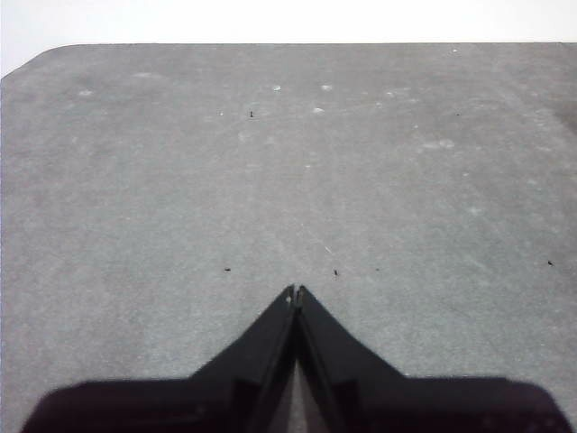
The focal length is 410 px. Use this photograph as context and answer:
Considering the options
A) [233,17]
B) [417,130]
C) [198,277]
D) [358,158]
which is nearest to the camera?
[198,277]

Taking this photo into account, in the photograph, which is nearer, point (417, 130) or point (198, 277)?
point (198, 277)

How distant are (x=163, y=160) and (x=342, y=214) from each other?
17.7 centimetres

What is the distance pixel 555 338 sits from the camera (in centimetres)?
23.0

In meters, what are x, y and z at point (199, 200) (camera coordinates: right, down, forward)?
(-0.077, -0.013, 0.329)

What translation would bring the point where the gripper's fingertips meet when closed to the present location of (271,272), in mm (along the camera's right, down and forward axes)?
(-15, 10, 135)

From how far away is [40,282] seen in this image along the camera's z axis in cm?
26.0

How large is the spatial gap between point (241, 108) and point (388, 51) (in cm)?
28.7

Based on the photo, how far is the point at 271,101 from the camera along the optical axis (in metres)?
0.484

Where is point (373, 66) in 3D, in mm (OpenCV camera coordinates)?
(110, -212, 578)

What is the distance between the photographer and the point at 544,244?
0.291m

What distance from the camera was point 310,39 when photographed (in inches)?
25.89

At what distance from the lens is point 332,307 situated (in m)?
0.246

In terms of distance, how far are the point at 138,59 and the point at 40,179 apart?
0.315 m

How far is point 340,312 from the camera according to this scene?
0.797ft

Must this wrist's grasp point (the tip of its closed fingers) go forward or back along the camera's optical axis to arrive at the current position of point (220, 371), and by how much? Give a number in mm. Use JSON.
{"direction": "back", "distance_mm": 52}

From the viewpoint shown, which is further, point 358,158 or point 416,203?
point 358,158

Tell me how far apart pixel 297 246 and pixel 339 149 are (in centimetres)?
14.4

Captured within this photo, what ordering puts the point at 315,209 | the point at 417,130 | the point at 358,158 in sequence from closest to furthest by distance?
the point at 315,209 < the point at 358,158 < the point at 417,130

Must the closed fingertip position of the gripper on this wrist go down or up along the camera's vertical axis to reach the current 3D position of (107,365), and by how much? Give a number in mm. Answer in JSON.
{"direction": "down", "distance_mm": 51}

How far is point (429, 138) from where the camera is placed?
1.355 ft

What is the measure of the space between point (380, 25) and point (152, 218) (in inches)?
20.19

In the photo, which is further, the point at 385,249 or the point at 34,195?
the point at 34,195

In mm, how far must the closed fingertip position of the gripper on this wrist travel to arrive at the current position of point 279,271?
137

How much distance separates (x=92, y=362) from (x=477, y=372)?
0.662 ft

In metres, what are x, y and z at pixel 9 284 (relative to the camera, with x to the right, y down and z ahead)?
(-0.180, 0.043, 0.259)

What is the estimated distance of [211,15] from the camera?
2.076ft
